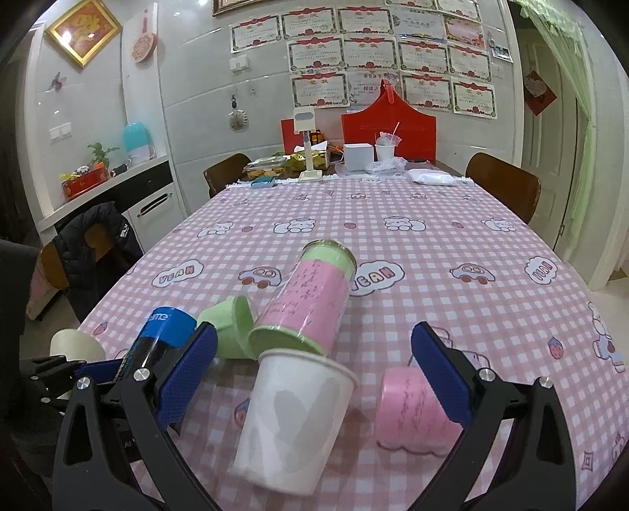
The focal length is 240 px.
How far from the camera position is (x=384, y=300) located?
0.270 metres

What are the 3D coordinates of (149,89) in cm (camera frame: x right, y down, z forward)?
(-102.6, -103.9, 98.1)

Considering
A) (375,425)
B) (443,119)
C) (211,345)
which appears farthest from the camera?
(443,119)

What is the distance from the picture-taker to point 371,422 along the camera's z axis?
153 mm

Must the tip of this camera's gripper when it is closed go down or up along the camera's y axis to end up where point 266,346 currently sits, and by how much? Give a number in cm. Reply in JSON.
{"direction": "down", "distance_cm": 3.3}

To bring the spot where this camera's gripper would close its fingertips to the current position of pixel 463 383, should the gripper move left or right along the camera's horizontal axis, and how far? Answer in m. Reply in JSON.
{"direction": "right", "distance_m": 0.051}

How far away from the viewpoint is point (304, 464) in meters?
0.098

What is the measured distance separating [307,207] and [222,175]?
1.598 feet

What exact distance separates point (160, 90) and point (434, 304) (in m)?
1.701

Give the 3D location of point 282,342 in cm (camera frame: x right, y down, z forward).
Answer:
(-2.3, 6.3, 16.8)

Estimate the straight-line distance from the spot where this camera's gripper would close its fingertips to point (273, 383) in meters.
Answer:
0.047

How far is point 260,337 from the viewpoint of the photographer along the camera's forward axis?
6.86 inches

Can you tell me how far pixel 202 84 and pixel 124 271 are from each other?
106.6cm

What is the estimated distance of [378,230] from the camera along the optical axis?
41.1 cm

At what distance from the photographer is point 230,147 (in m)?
1.202

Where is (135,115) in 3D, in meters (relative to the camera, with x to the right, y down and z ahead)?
(-1.171, -0.922, 1.061)

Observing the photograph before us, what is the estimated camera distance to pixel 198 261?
37.9 centimetres

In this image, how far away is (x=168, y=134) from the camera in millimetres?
1172

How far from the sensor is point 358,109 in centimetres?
101.7

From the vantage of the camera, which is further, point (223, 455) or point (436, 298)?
point (436, 298)

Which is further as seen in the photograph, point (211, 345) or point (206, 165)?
point (206, 165)

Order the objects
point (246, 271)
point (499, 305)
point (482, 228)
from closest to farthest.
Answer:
point (499, 305), point (246, 271), point (482, 228)

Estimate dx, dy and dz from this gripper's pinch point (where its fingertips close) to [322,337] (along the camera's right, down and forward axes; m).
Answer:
(0.005, 0.024, 0.045)

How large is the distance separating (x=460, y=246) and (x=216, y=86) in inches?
53.50

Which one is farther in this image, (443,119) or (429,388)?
(443,119)

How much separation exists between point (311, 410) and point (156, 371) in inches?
3.52

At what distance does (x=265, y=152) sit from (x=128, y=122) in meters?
1.046
